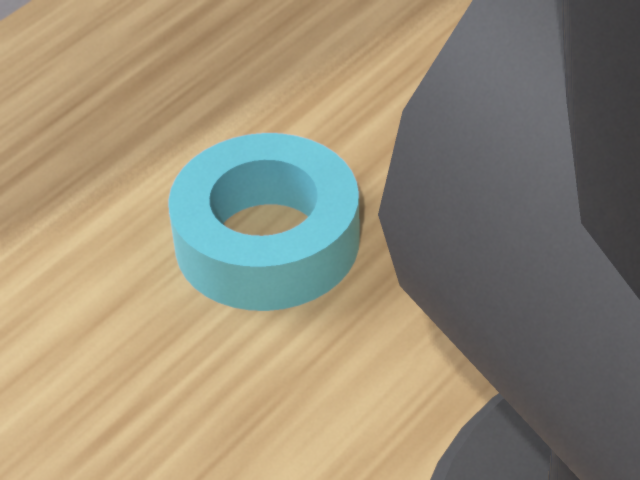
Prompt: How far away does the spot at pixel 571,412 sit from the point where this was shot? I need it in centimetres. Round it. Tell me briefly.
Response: About 24 cm.

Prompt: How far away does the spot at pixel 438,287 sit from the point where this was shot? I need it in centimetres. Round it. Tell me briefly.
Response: About 27 cm.

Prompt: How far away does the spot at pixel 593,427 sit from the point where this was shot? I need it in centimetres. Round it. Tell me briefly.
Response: About 24 cm.

